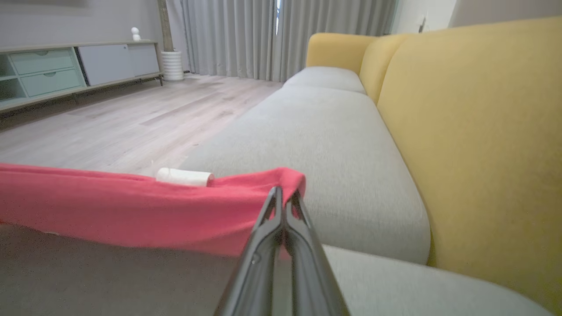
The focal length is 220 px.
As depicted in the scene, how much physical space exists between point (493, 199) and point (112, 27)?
3.29 meters

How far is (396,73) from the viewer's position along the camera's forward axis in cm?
95.1

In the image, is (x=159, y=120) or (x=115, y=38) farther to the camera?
(x=115, y=38)

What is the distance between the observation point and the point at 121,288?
0.20 m

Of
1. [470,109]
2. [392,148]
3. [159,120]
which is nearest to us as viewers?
[470,109]

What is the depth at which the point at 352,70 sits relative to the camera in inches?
86.82

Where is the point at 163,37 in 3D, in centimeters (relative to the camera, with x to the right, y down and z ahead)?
(-151.2, -177.6, 272.7)

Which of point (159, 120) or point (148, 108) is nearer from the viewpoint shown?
point (159, 120)

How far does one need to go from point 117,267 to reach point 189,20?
4.04 meters

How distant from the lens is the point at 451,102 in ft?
1.48

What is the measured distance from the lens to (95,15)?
79.95 inches

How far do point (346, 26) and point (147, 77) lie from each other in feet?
8.35

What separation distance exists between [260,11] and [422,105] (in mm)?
3216

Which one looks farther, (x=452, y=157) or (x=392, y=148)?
(x=392, y=148)

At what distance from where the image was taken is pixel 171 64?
2.82m

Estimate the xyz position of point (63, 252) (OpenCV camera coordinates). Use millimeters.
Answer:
(-244, 86, 230)

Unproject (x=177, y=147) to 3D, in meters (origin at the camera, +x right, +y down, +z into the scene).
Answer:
(-0.625, -0.170, 1.292)

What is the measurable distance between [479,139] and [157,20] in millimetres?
3694

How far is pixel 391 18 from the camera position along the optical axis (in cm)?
263.2

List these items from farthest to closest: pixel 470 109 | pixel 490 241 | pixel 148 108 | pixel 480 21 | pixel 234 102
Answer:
pixel 234 102 > pixel 148 108 > pixel 480 21 > pixel 470 109 > pixel 490 241

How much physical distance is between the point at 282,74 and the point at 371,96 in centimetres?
229.3

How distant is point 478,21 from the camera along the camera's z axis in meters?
0.90

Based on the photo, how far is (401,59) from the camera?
0.93 m
